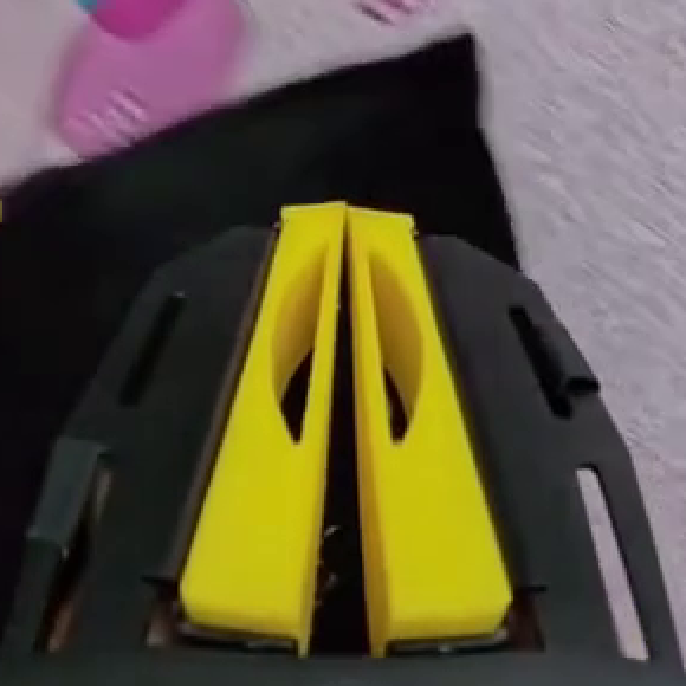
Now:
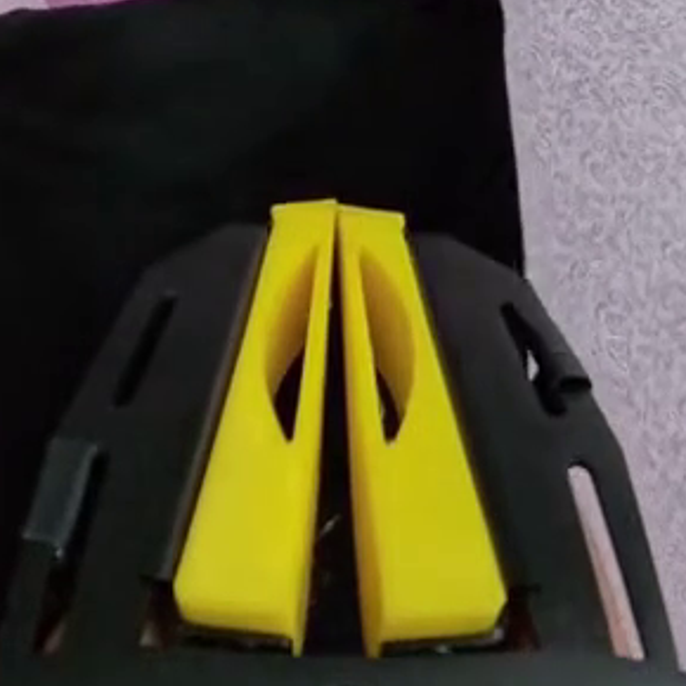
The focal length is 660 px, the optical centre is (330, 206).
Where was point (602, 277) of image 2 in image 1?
[671, 344]
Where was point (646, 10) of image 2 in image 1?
[667, 12]
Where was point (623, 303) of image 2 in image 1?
out of view
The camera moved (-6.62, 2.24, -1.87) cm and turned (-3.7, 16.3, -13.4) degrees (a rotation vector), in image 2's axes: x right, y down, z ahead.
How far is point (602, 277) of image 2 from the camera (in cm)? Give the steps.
Same point in image 1: (671, 344)
Lens distortion: too large to triangulate
Estimated depth ≈ 25.1 cm
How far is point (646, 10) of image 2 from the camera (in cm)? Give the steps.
Same point in image 1: (667, 12)
Lens distortion: too large to triangulate
Estimated depth ≈ 26.9 cm
